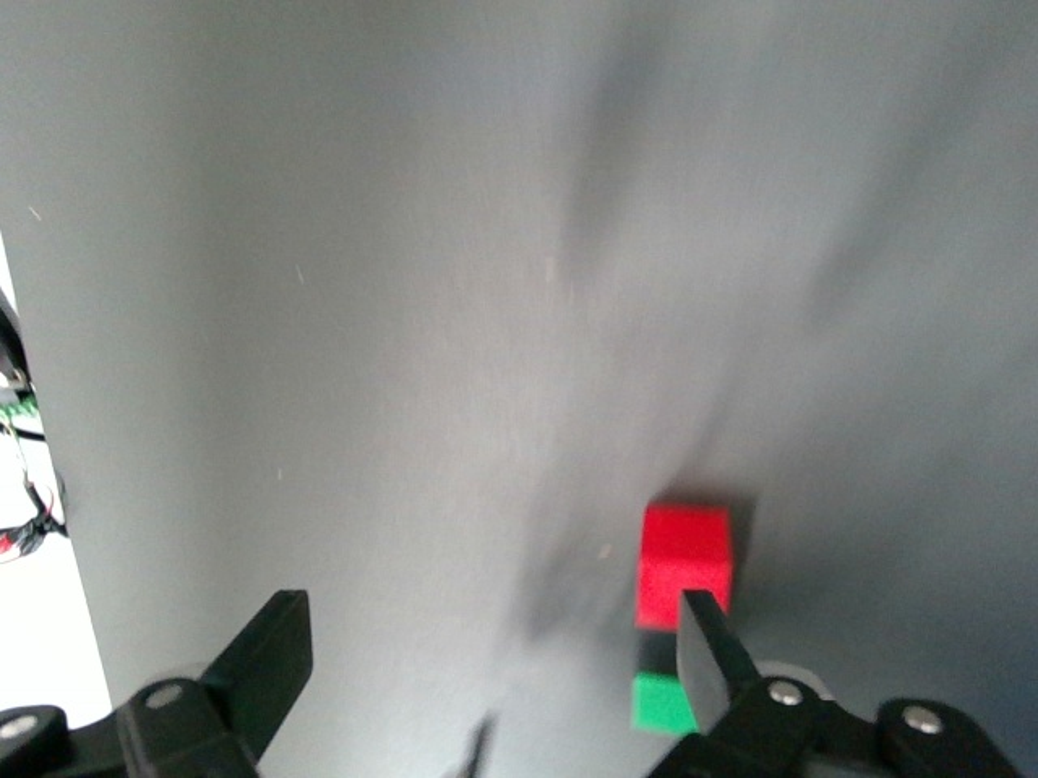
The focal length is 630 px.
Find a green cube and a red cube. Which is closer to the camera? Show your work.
Green cube: pixel (660, 709), depth ≈ 27.4 cm
Red cube: pixel (686, 538), depth ≈ 23.5 cm
Depths: 23.5 < 27.4
Closer: red cube
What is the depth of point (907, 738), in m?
0.091
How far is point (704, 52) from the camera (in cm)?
19.1
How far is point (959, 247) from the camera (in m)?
0.200
